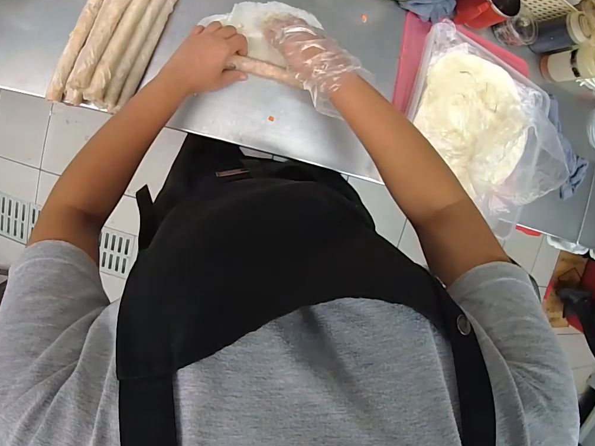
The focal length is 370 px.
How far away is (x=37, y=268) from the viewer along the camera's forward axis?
230 millimetres

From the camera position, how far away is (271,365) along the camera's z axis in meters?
0.19

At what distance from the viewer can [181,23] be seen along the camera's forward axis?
0.48 m

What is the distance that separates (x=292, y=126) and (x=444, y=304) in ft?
1.27

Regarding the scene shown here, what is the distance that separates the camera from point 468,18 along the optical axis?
20.32 inches

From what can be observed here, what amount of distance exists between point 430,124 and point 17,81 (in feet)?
2.33

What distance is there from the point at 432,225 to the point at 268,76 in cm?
31.4

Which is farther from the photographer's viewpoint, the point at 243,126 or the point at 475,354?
the point at 243,126

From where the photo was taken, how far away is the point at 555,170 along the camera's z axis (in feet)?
1.68

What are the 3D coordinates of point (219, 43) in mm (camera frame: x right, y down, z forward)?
(-99, -236, 430)

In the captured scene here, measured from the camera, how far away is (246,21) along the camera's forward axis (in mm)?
488

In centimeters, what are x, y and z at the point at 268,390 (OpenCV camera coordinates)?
(-1.3, 8.8, 17.4)

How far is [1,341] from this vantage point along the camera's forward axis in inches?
6.55

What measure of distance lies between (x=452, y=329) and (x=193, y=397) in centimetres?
16.4

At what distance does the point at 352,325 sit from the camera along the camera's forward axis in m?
0.22

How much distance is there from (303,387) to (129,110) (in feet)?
1.14

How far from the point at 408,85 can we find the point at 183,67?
0.36 metres

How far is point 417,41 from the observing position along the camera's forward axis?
536 millimetres

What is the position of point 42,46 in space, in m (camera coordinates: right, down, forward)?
(-0.428, -0.291, 0.448)
